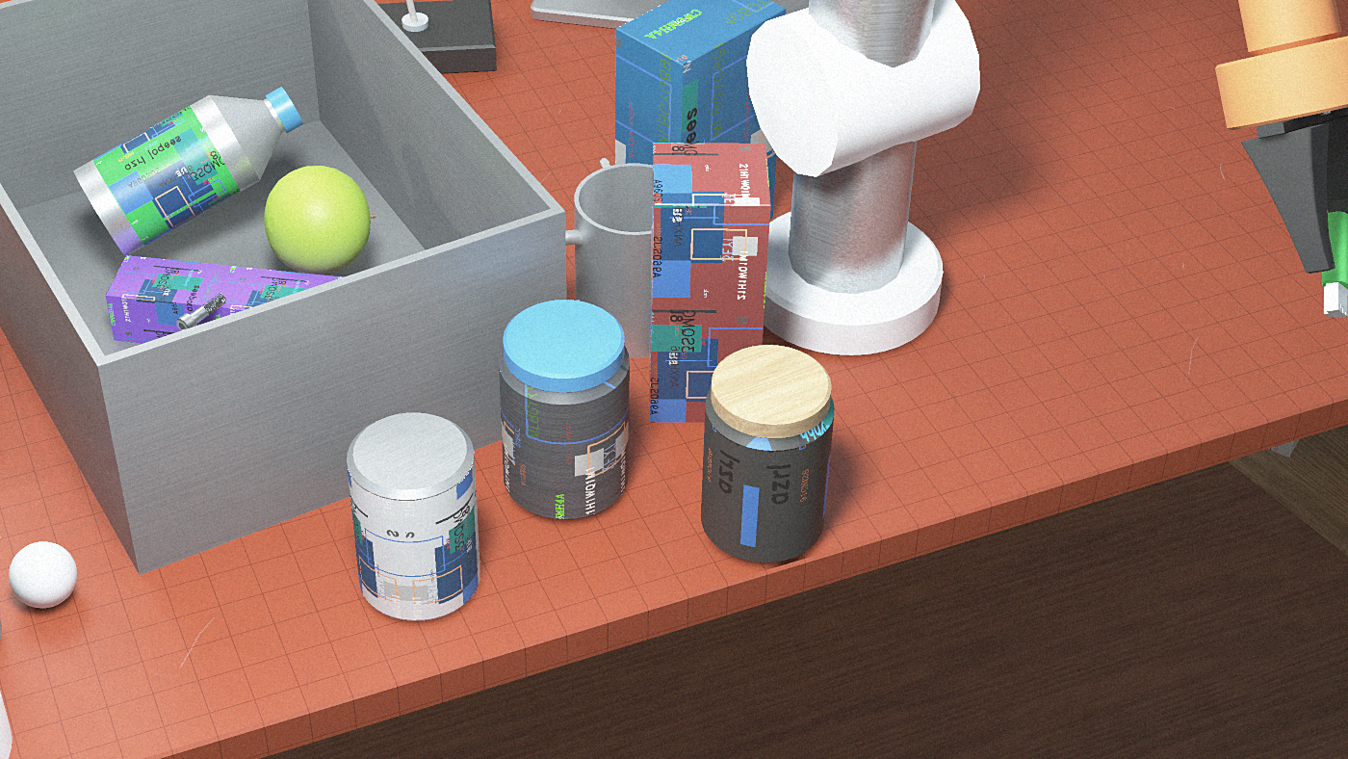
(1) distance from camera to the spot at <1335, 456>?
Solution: Looks like 271 cm.
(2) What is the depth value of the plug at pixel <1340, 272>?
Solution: I'd say 111 cm.
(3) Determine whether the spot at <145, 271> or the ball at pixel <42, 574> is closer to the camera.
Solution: Looks like the ball at pixel <42, 574>.
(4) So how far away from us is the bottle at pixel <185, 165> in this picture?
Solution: Estimated at 150 cm.
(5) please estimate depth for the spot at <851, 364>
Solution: The camera is 152 cm from the spot at <851, 364>.
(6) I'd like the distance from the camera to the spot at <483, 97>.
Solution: Maybe 176 cm.
